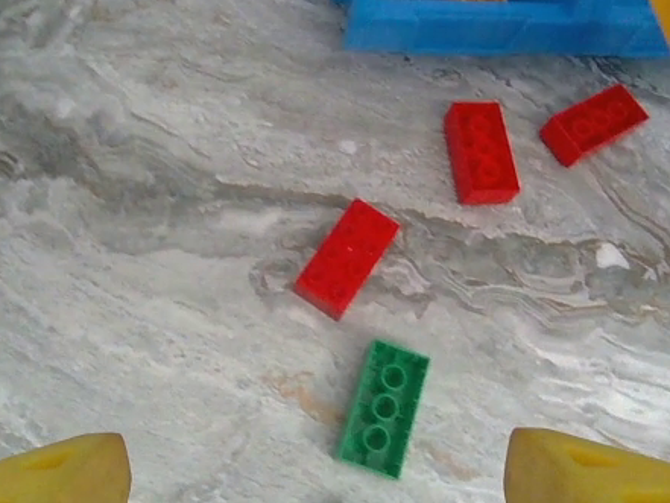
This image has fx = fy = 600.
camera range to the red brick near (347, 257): 332mm.
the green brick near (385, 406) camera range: 310mm.
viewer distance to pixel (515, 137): 405mm.
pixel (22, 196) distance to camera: 333mm.
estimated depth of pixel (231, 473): 301mm.
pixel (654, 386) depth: 356mm.
